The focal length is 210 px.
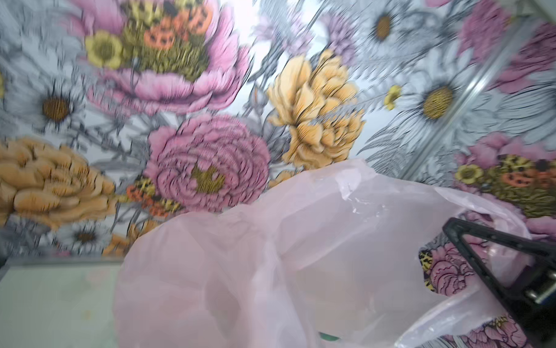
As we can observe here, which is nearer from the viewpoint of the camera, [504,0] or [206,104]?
[206,104]

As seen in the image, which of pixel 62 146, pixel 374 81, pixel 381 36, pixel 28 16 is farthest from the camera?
pixel 374 81

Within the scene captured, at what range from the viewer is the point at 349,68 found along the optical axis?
52.8 centimetres

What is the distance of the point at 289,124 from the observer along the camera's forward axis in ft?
1.85

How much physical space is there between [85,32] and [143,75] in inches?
4.07

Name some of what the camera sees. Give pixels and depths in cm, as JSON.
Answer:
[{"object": "thin translucent pink plastic bag", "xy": [269, 273], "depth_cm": 9.5}]

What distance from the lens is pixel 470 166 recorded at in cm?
66.6

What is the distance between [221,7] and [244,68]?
11.3 cm

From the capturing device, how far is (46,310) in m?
0.48

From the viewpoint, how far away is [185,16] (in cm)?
37.2

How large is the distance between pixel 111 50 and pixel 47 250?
1.881 feet

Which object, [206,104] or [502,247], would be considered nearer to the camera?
[502,247]

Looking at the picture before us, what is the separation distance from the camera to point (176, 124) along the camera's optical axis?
47.4 cm

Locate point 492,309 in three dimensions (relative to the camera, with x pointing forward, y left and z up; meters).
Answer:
(0.192, -0.184, -0.109)

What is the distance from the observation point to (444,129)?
28.57 inches

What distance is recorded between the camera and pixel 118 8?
33.6cm

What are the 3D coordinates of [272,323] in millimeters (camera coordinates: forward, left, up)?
(73, 2, -48)

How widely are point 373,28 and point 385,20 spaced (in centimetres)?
3.4
